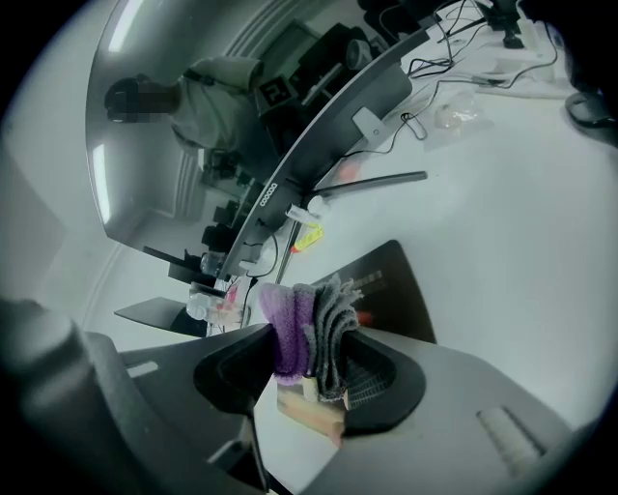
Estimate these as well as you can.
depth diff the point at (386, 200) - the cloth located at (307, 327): 8cm
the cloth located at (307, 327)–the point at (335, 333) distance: 2cm
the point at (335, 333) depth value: 8cm
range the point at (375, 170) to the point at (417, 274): 16cm
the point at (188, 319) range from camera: 46cm
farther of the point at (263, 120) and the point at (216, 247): the point at (216, 247)
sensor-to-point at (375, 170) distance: 19cm
